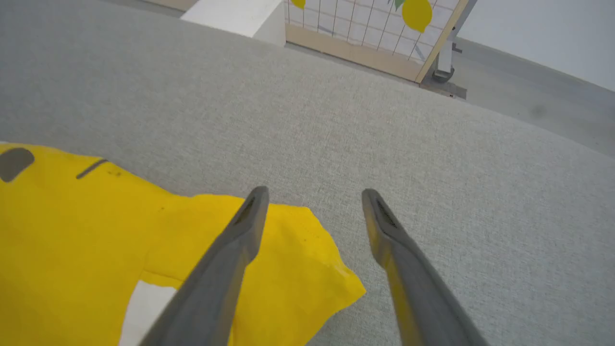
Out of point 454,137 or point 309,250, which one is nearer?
point 309,250

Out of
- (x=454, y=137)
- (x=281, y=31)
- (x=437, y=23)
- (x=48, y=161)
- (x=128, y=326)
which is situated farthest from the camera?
(x=281, y=31)

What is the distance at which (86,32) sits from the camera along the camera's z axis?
0.890 ft

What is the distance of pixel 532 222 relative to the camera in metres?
0.19

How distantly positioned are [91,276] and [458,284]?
0.815ft

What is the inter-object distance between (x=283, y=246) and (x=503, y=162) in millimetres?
222

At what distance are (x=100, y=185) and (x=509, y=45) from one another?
1.03 m

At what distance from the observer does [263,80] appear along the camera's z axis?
24.7cm

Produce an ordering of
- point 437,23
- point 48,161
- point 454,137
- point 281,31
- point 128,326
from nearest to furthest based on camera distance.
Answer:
point 128,326 → point 48,161 → point 454,137 → point 437,23 → point 281,31

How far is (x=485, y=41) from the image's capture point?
2.369ft

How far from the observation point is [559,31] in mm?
619

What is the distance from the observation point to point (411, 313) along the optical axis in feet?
0.20

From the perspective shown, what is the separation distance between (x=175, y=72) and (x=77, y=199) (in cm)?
15.1

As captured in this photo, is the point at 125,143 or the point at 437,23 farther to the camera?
the point at 437,23

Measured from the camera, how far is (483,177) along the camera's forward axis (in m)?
0.21

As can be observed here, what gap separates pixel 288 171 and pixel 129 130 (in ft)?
0.49

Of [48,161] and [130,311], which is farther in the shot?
[48,161]

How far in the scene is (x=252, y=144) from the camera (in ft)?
0.68

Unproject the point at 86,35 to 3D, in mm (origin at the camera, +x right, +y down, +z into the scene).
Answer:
(-264, -164, 269)

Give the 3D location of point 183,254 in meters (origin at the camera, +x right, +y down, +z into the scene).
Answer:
(-0.082, 0.055, 0.156)

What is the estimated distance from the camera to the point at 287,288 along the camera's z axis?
14.6cm

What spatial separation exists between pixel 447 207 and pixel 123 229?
24.4 cm

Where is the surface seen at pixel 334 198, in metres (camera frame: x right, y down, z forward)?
(0.022, 0.021, 0.189)
